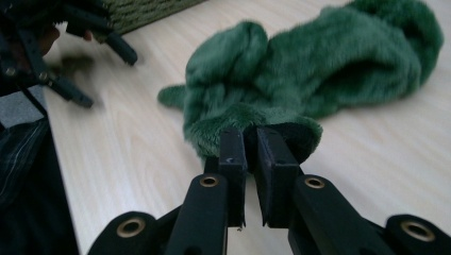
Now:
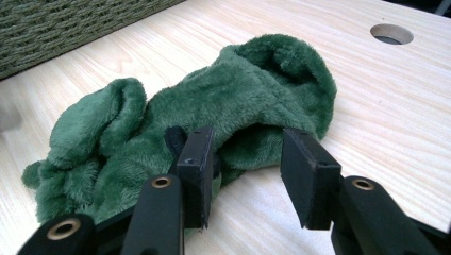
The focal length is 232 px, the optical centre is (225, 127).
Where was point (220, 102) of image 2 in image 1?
[338, 38]
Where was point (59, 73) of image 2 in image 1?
[169, 29]
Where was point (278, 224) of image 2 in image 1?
[374, 152]
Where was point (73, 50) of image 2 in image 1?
[179, 12]
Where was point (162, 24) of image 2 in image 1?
out of view
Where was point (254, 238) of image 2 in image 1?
[352, 159]
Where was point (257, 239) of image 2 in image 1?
[355, 160]
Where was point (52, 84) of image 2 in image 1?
[165, 37]
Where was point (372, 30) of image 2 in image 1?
out of view
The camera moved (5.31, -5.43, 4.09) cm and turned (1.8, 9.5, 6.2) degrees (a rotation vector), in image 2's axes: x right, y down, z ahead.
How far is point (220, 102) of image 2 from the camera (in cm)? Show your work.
Match in image 1: (338, 38)
Lens distortion: small
Without the rotation = (338, 38) rotated by (-1.8, -9.5, -6.2) degrees = (284, 42)
Disparity in x = 284 − 220 = 64 px
Pixels from centre = 284 − 225 = 59 px
Depth = (focal length × move right − pixels from centre × move ahead) / disparity = (232 × 5.31 − 59 × 4.09) / 64 = (1231.92 − 241.31) / 64 = 990.61 / 64 = 15.5 cm
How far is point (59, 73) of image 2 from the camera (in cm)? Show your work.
Match in image 1: (169, 29)
Lens distortion: small
Without the rotation = (169, 29) rotated by (-1.8, -9.5, -6.2) degrees = (117, 41)
Disparity in x = 117 − 59 = 58 px
Pixels from centre = 117 − 225 = -108 px
Depth = (focal length × move right − pixels from centre × move ahead) / disparity = (232 × 5.31 − (-108) × 4.09) / 58 = (1231.92 − (-441.72)) / 58 = 1673.64 / 58 = 28.9 cm
